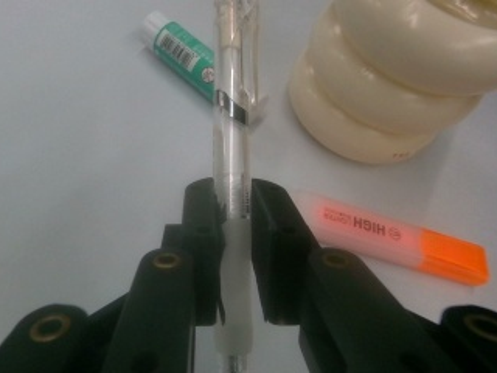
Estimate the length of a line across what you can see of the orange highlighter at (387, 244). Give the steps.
Physical span ≈ 2.3 cm
Edge pixels: (383, 258), (395, 221)
Apparent span = √((395 - 383)² + (258 - 221)²) = 39 px
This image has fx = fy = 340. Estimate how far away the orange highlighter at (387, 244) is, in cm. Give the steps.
Distance from the camera = focal length × physical span / apparent span = 340 × 2.3 / 39 = 20.1 cm
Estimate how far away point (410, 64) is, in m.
0.151
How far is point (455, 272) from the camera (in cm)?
18.7
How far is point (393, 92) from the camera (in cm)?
16.9
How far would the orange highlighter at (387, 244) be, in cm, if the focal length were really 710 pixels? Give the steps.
Distance from the camera = focal length × physical span / apparent span = 710 × 2.3 / 39 = 41.9 cm
